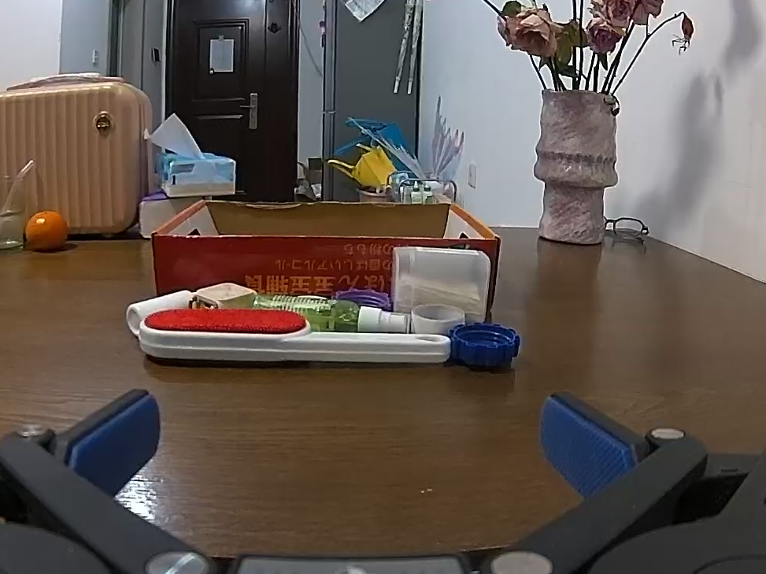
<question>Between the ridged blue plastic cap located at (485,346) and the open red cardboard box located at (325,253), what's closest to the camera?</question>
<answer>The ridged blue plastic cap is closest.</answer>
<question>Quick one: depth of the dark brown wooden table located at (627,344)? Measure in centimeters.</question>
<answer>It's roughly 46.8 centimeters from the lens.</answer>
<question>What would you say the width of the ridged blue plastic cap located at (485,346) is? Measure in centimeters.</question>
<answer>The ridged blue plastic cap located at (485,346): about 5.2 centimeters.</answer>
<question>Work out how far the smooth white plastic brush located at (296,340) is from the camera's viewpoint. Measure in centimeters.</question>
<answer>About 41.6 centimeters.</answer>
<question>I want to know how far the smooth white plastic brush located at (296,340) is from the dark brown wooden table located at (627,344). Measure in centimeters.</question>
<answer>Estimated: 28.4 centimeters.</answer>
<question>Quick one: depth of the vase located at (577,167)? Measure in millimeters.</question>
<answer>The depth is 843 millimeters.</answer>
